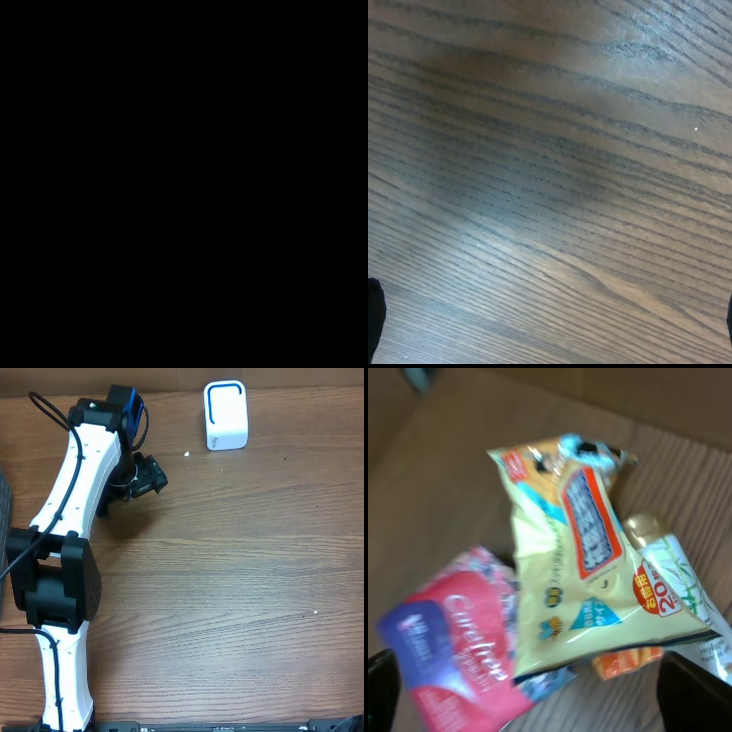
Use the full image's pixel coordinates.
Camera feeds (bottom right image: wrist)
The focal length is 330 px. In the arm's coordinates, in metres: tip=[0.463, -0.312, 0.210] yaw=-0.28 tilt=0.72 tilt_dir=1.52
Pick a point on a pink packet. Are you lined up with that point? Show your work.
Pink packet: pixel (453, 646)
Spot straight below the gripper: (574, 648)
Error right in the picture ≈ -0.091 m
Error up in the picture ≈ 0.002 m
Picture right, in the arm's axes = (cos(yaw), sin(yaw)) = (cos(-0.28), sin(-0.28)) = (0.961, -0.276)
Picture up, in the arm's axes = (-sin(yaw), cos(yaw)) = (0.276, 0.961)
Move = error right · picture right + error up · picture up = -0.091 · (0.961, -0.276) + 0.002 · (0.276, 0.961) = (-0.087, 0.027) m
Goal = tip + move = (0.463, -0.312) + (-0.087, 0.027) = (0.376, -0.285) m
Length of the move = √((-0.087)² + 0.027²) = 0.091 m
Lined up (within 0.02 m)? 0.091 ≥ 0.02, so no
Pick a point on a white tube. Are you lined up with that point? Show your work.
White tube: pixel (728, 663)
Spot straight below the gripper: (574, 648)
Error right in the picture ≈ 0.118 m
Error up in the picture ≈ -0.010 m
Picture right, in the arm's axes = (cos(yaw), sin(yaw)) = (cos(-0.28), sin(-0.28)) = (0.961, -0.276)
Picture up, in the arm's axes = (-sin(yaw), cos(yaw)) = (0.276, 0.961)
Move = error right · picture right + error up · picture up = 0.118 · (0.961, -0.276) + (-0.010) · (0.276, 0.961) = (0.111, -0.042) m
Goal = tip + move = (0.463, -0.312) + (0.111, -0.042) = (0.574, -0.354) m
Length of the move = √(0.111² + (-0.042)²) = 0.119 m
Lined up (within 0.02 m)? 0.119 ≥ 0.02, so no
